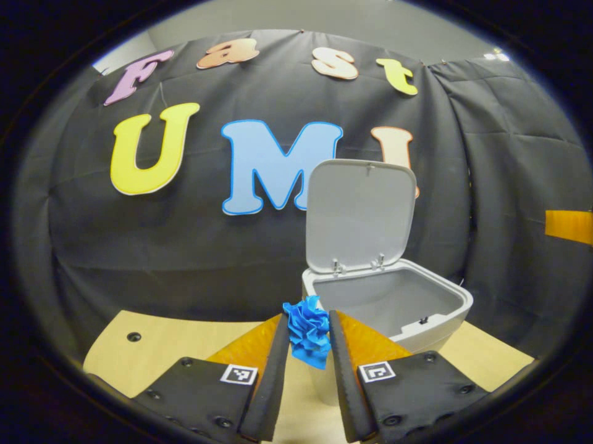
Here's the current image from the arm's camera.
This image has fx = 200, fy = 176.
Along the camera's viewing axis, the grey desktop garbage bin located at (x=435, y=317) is 17.3 centimeters out.
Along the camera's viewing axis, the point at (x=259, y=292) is 66.2 centimeters out.
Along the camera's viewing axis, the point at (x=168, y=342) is 39.7 centimeters out.
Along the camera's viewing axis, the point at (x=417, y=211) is 75.5 centimeters out.
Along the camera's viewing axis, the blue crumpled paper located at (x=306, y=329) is 12.5 centimeters out.
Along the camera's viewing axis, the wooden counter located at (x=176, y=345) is 39.4 centimeters out.
